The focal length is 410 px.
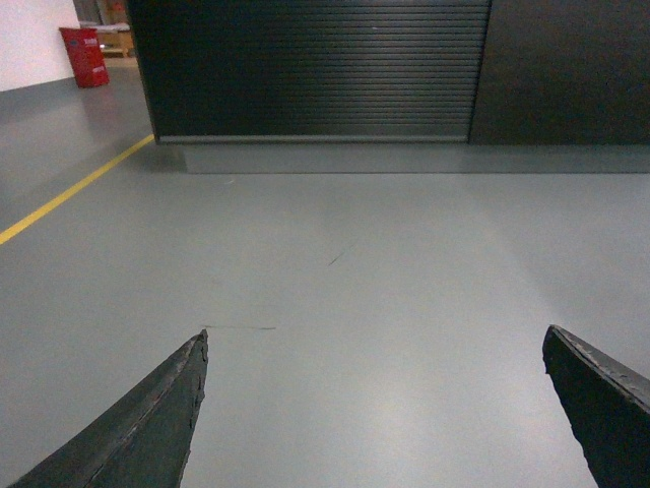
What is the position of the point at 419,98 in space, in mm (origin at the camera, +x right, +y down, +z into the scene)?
(340, -607, 1605)

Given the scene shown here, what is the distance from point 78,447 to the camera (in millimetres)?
69

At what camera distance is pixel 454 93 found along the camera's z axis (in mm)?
1593

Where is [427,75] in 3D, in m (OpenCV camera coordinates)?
(0.359, -0.678, 1.565)

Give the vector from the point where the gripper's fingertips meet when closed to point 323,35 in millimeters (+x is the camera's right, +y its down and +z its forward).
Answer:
(-46, -824, 1400)

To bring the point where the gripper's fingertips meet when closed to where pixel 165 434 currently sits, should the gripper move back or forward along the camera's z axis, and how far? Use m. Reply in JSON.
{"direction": "back", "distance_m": 0.022}

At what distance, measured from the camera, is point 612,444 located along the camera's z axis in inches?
2.99

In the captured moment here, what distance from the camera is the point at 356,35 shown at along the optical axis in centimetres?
149.9

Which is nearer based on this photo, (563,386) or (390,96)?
(563,386)

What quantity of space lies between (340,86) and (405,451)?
1.326m

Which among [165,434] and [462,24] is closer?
[165,434]

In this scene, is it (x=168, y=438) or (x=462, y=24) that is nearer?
(x=168, y=438)

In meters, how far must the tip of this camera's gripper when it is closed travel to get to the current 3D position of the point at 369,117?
1.648

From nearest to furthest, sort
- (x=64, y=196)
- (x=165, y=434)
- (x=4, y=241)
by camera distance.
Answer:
1. (x=165, y=434)
2. (x=4, y=241)
3. (x=64, y=196)

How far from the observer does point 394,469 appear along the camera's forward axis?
0.696m

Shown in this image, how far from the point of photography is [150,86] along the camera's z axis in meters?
1.605

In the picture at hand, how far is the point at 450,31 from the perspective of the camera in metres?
1.488

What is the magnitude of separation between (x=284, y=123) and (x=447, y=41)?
2.258 ft

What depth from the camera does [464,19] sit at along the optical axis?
1.470 metres

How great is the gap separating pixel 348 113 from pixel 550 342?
164.2 centimetres

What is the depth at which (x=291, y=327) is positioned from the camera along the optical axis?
1.006 metres

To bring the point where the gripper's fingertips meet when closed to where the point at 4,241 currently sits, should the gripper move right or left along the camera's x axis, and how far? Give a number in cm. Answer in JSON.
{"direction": "left", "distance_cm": 111.8}

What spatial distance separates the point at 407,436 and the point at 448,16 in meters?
1.414

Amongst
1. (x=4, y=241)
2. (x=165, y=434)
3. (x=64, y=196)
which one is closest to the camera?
(x=165, y=434)

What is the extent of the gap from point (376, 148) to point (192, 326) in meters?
1.118

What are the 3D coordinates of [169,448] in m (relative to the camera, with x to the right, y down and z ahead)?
(-0.033, 0.039, 0.081)

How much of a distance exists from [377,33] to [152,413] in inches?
65.34
